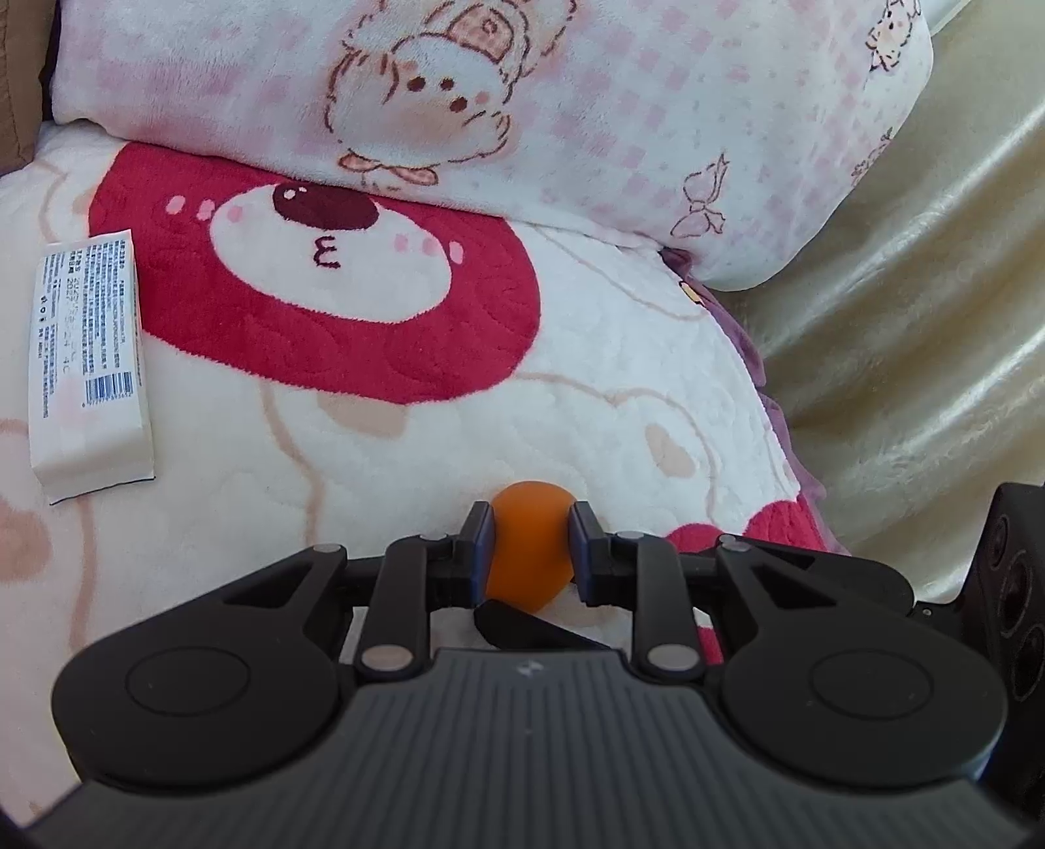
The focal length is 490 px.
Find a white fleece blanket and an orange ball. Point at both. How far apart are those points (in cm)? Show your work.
White fleece blanket: pixel (357, 366), depth ≈ 17.5 cm
Orange ball: pixel (531, 567), depth ≈ 14.5 cm
Offset in the image plane ≈ 9.1 cm
Depth offset = 17.5 − 14.5 = 3.0 cm
Straight-line distance = √(offset in the image plane² + depth offset²) = √(9.1² + 3.0²) = 9.6 cm
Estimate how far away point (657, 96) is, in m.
0.233
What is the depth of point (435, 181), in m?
0.230
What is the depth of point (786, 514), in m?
0.278
